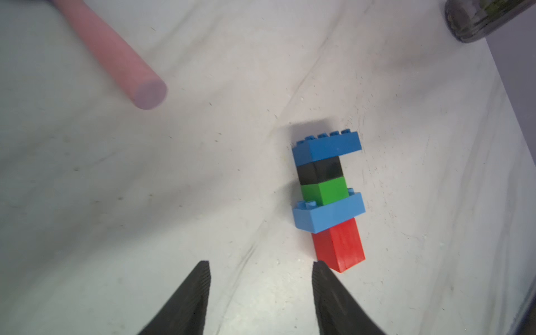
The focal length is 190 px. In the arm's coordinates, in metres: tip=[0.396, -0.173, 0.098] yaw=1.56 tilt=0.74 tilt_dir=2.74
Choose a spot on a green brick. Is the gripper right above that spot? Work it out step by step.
Green brick: pixel (326, 192)
Where the gripper would land: (235, 242)
Error right in the picture ≈ 0.084 m
Error up in the picture ≈ 0.042 m
Picture right, in the arm's axes = (cos(yaw), sin(yaw)) = (cos(1.56), sin(1.56)) = (0.011, 1.000)
Picture up, in the arm's axes = (-sin(yaw), cos(yaw)) = (-1.000, 0.011)
Move = error right × picture right + error up × picture up = 0.084 × (0.011, 1.000) + 0.042 × (-1.000, 0.011) = (-0.041, 0.084) m
Target = tip + move = (0.396, -0.173) + (-0.041, 0.084) = (0.355, -0.089) m
Length of the move = √((-0.041)² + 0.084²) = 0.093 m
Lined up (within 0.02 m)? 0.093 ≥ 0.02, so no
